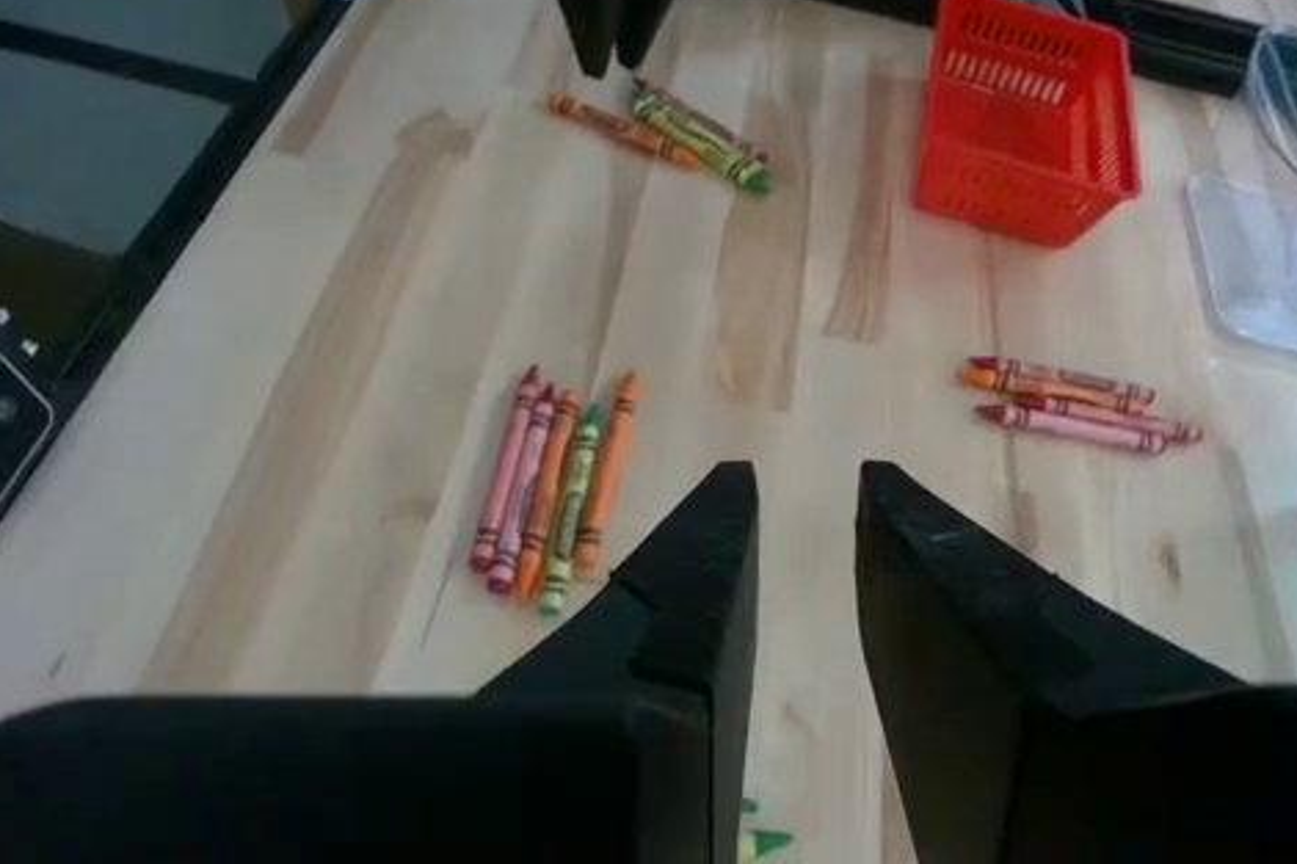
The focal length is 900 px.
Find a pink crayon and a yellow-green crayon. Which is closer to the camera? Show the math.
Pink crayon: pixel (495, 509), depth: about 33.6 cm
Yellow-green crayon: pixel (652, 114), depth: about 48.5 cm
Comparison: 33.6 < 48.5
Closer: pink crayon
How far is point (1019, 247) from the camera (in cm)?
48.5
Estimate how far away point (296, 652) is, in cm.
29.9
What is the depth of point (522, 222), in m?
0.430
